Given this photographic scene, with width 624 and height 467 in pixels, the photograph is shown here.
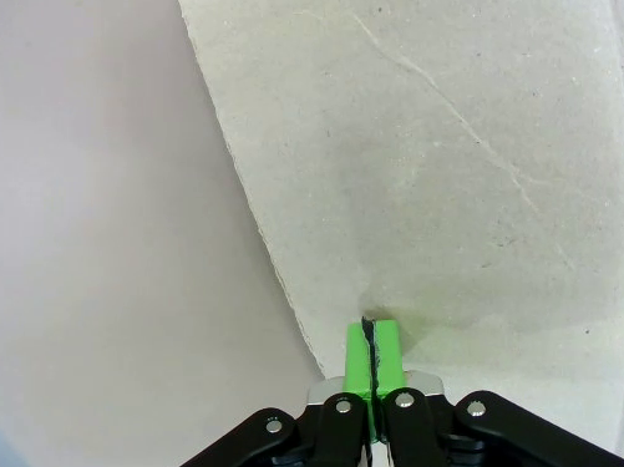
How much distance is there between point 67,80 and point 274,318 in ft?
0.535

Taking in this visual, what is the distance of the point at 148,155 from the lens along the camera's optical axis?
0.673ft

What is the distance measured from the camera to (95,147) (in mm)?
206

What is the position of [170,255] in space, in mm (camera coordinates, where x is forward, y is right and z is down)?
(226, -74, 12)

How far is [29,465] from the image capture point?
0.350 meters

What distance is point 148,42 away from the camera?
183 millimetres

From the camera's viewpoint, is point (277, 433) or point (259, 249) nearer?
point (277, 433)

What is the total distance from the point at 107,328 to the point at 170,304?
52mm

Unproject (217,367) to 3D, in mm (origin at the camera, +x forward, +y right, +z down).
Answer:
(254, -56, 79)

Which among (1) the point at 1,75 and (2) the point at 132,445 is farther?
(2) the point at 132,445

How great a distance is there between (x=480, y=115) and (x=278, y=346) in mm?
176

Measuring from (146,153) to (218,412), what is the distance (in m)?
0.168

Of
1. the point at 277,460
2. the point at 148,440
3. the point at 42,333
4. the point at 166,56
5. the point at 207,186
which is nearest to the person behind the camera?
the point at 277,460

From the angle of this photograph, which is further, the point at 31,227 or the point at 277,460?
the point at 31,227

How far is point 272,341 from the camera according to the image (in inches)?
9.54

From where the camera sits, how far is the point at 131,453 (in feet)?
1.003

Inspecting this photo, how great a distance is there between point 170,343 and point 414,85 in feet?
0.676

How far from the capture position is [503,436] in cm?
8.2

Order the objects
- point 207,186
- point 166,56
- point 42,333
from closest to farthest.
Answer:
point 166,56 < point 207,186 < point 42,333

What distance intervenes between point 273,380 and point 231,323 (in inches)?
1.77

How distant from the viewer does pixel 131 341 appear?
0.836 feet

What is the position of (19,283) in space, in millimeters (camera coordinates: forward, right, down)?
(249, -190, 33)

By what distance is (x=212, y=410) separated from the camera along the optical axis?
27.1 centimetres
